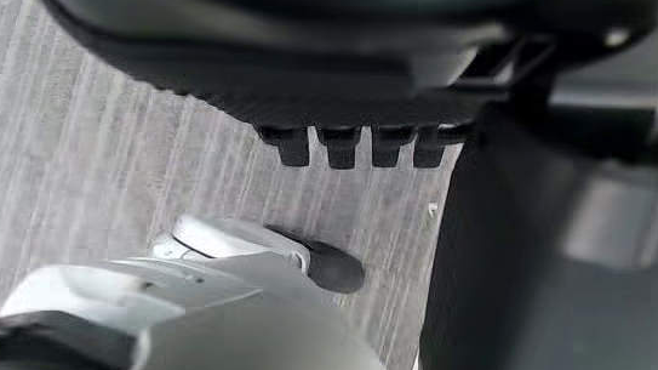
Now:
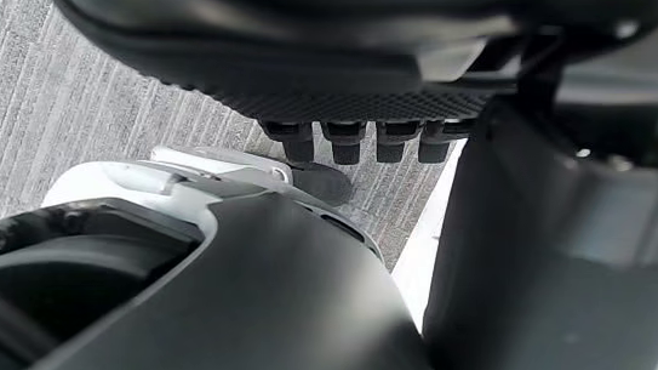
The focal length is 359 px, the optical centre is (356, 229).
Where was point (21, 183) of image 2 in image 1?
hidden
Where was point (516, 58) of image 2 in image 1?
on the gripper
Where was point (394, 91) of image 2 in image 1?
on the gripper
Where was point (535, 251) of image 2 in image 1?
on the gripper
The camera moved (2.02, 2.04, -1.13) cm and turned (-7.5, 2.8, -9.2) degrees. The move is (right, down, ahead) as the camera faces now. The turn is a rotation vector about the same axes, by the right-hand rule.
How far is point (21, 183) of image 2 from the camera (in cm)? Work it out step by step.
Same point in image 1: hidden, so can't triangulate
Depth ≈ 59.2 cm
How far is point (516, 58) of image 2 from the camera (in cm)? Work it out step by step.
Same point in image 1: it moves with the camera, so can't triangulate
Depth ≈ 5.5 cm
